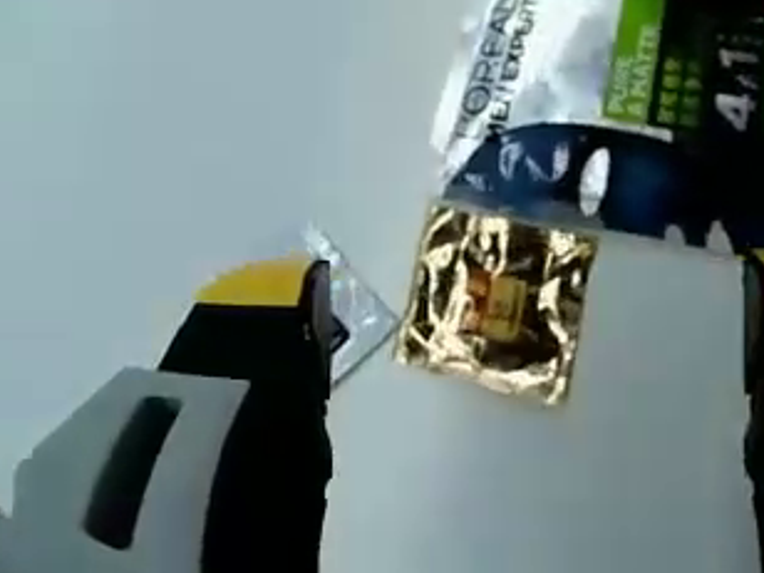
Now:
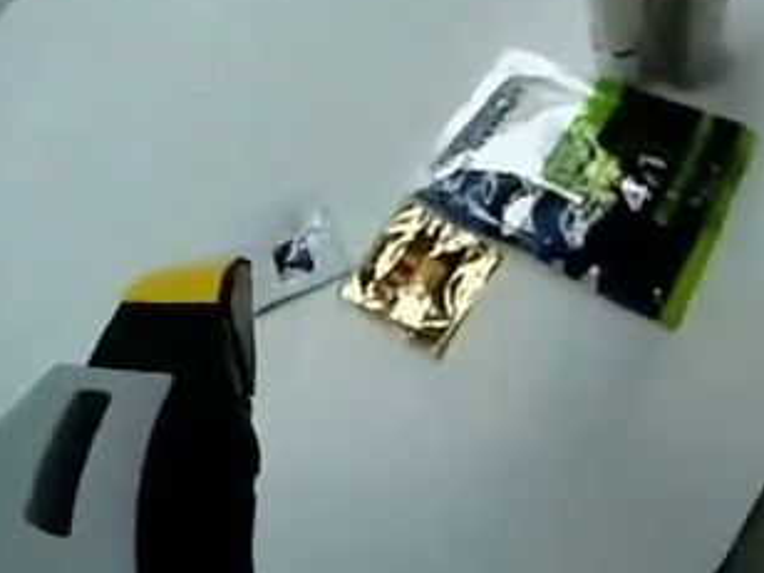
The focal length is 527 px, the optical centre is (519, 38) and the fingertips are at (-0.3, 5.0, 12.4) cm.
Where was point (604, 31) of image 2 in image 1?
out of view
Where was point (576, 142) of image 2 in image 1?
[637, 55]
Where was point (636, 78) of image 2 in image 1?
out of view
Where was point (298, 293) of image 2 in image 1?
[346, 373]
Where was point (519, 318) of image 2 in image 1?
[646, 319]
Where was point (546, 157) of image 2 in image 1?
[604, 87]
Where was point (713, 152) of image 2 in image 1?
out of view
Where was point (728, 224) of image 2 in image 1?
out of view
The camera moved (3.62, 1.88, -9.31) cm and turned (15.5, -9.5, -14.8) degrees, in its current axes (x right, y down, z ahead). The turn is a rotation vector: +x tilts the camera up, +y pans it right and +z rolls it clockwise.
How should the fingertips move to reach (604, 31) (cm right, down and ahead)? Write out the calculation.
Match in image 1: out of view, so can't triangulate
Depth by eye ~ 27.0 cm
Right of the camera = (x - centre x) * depth / focal length = (604 - 519) * 27.0 / 527 = 4.4 cm
Down from the camera = (y - centre y) * depth / focal length = (31 - 38) * 27.0 / 527 = -0.4 cm
Offset = (right, down, depth) - fingertips = (4.4, -0.4, 27.0) - (-0.3, 5.0, 12.4) = (4.7, -5.4, 14.6) cm
Would the fingertips close on that exact spot? no
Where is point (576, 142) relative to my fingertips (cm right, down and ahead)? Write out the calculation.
Match in image 1: (637, 55)
Lens distortion: small
Without the rotation = (637, 55) rotated by (-15.5, 9.5, 14.8) degrees = (713, 252)
Parallax in x = 713 - 576 = 137 px
Pixels from centre = 713 - 519 = 194 px
Depth = (focal length * move right - pixels from centre * move ahead) / parallax = (527 * 3.62 - 194 * (-9.31)) / 137 = (1907.74 - (-1806.14)) / 137 = 3713.88 / 137 = 27.1 cm
Right of the camera = (x - centre x) * depth / focal length = (576 - 519) * 27.1 / 527 = 2.9 cm
Down from the camera = (y - centre y) * depth / focal length = (142 - 38) * 27.1 / 527 = 5.3 cm
Offset = (right, down, depth) - fingertips = (2.9, 5.3, 27.1) - (-0.3, 5.0, 12.4) = (3.2, 0.3, 14.7) cm
Would the fingertips close on that exact spot? no
